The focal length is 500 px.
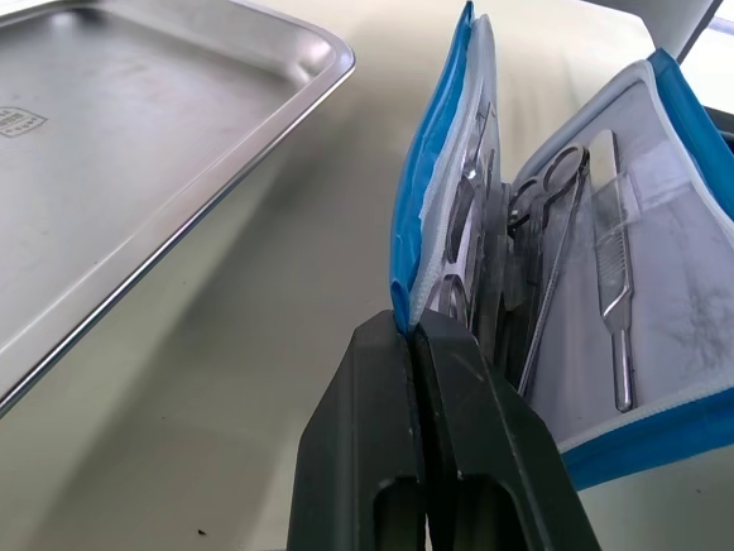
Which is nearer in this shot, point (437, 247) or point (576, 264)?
point (437, 247)

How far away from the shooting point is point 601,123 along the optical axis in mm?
169

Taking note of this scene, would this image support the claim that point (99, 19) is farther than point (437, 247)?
Yes

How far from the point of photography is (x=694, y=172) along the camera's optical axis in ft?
0.391

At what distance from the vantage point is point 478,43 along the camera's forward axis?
14.8 centimetres

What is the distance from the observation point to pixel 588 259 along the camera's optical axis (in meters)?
0.135

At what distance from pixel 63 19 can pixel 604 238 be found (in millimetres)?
318

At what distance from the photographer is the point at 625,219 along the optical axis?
0.426 feet

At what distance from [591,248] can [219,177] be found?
0.123m

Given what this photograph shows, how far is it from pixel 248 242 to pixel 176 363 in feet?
0.202

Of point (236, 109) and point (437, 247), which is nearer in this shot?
point (437, 247)

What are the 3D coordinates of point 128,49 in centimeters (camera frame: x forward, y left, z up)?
(27.3, 13.5, 12.7)

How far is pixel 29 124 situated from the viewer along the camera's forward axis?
8.07 inches

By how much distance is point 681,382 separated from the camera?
88 millimetres

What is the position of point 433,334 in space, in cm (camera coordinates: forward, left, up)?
(7.9, -1.1, -0.9)

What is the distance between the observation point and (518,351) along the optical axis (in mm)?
143

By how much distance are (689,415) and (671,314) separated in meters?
0.023
